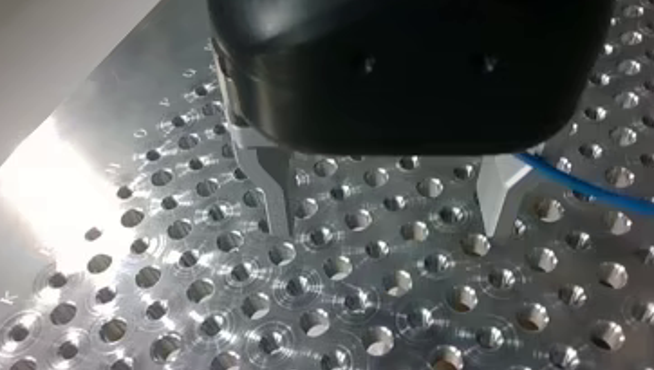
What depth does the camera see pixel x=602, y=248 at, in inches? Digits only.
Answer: 6.6
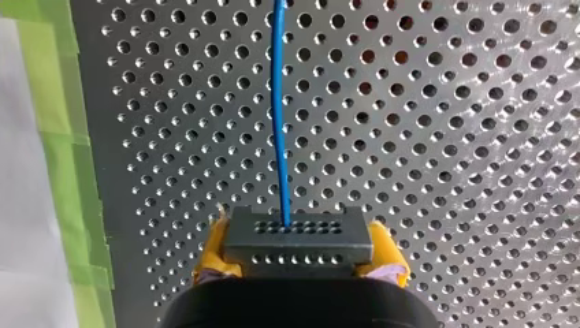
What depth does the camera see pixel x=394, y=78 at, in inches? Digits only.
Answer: 10.3
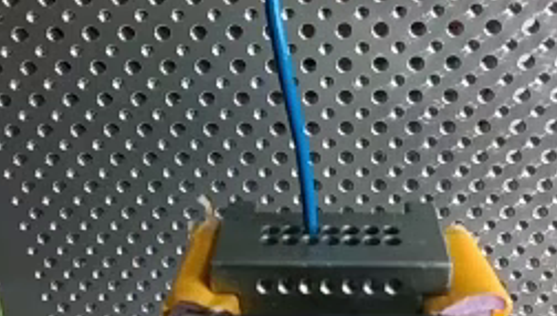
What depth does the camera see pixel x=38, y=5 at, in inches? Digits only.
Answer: 14.6
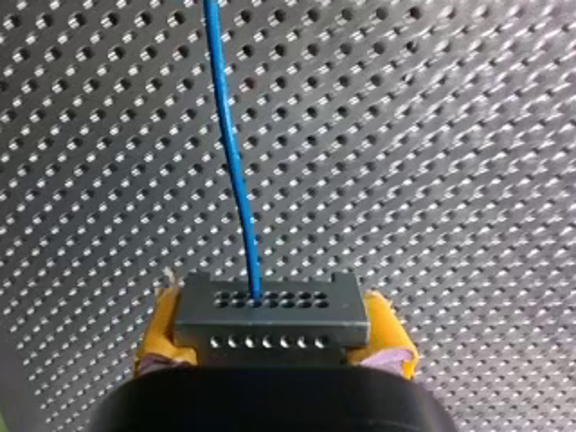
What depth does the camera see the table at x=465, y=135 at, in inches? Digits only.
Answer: 14.7
